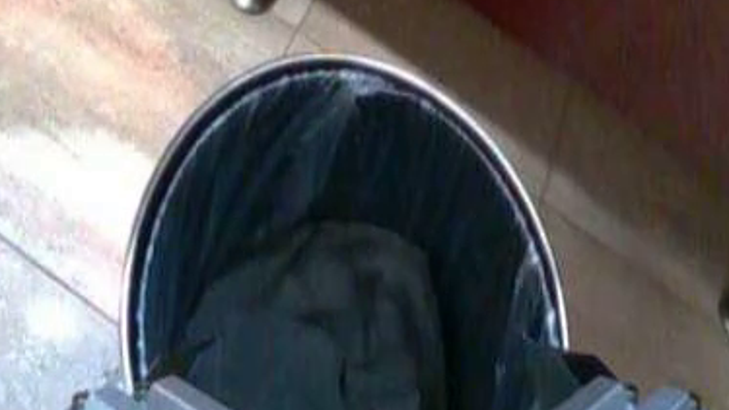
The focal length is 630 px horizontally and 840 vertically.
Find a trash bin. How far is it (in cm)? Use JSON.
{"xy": [339, 144], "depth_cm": 41.9}
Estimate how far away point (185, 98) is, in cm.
64.7
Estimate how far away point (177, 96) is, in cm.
64.5
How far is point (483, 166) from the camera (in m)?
0.380
